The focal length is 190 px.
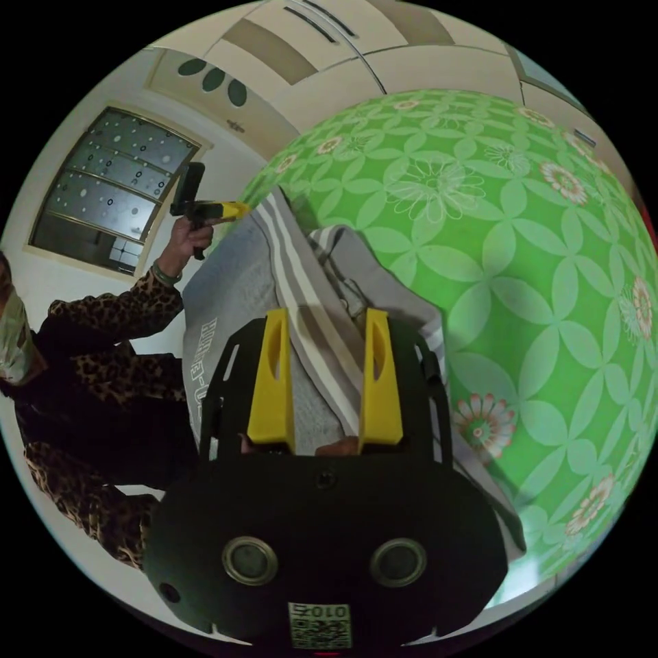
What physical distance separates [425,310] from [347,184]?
8.37 inches

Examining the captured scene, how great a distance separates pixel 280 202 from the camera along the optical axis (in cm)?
22.9

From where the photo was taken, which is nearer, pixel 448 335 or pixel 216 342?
pixel 448 335

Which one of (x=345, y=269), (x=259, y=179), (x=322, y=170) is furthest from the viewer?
(x=259, y=179)

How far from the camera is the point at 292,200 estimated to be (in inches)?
10.90

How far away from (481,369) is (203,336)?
0.365 metres

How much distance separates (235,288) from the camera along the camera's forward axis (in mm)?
260

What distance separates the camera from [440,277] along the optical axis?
0.141 meters

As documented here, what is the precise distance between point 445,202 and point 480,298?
106mm

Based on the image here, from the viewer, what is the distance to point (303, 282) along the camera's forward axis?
18.1cm

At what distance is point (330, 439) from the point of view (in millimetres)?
139

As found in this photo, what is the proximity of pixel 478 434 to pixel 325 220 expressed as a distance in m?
0.278

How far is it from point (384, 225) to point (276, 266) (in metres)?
0.129

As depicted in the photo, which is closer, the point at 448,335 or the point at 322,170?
the point at 448,335

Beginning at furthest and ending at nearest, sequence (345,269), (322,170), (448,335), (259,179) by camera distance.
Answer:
(259,179) → (322,170) → (345,269) → (448,335)

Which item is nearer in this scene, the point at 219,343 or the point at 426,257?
the point at 426,257

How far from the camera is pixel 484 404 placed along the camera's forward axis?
108 mm

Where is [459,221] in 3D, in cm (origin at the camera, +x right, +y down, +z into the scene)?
(12.3, -10.6, 13.4)

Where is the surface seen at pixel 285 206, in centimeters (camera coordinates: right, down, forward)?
(-5.7, -17.4, 22.2)

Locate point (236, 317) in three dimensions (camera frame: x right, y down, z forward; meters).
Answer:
(-0.122, -0.025, 0.242)

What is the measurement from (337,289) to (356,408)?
0.347ft

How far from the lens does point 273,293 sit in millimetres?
208

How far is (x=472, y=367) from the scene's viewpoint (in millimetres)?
119
